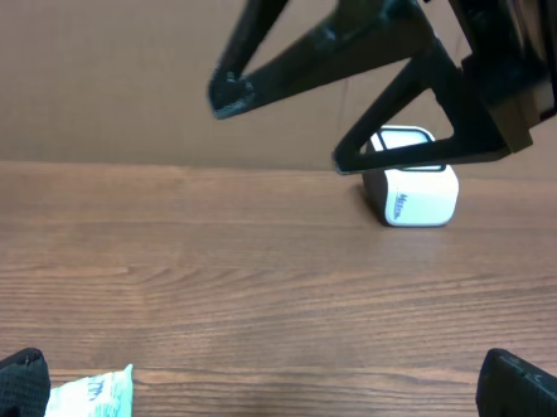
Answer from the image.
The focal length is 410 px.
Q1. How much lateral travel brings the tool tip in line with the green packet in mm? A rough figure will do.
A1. Left by 94 mm

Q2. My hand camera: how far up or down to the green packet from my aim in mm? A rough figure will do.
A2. Down by 124 mm

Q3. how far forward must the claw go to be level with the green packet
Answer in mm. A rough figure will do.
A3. 89 mm

